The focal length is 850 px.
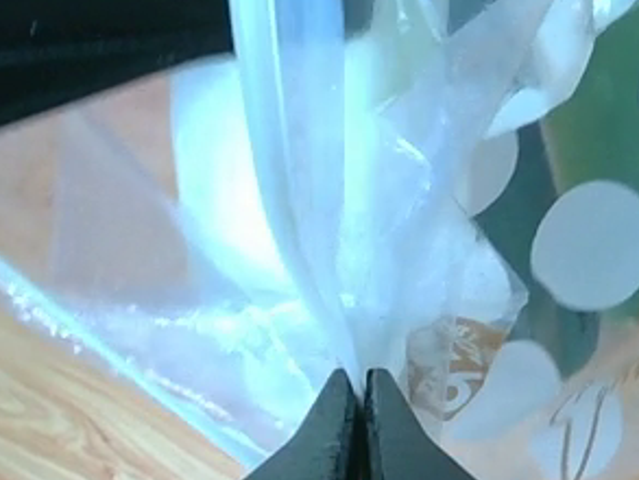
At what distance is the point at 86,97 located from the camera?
12.9 centimetres

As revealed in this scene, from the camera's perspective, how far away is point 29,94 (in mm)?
126

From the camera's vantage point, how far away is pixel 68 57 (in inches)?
4.98

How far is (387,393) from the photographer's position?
0.127 meters

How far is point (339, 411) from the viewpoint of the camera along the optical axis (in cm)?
12.0

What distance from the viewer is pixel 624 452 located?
0.242 meters

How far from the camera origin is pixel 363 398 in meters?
0.129
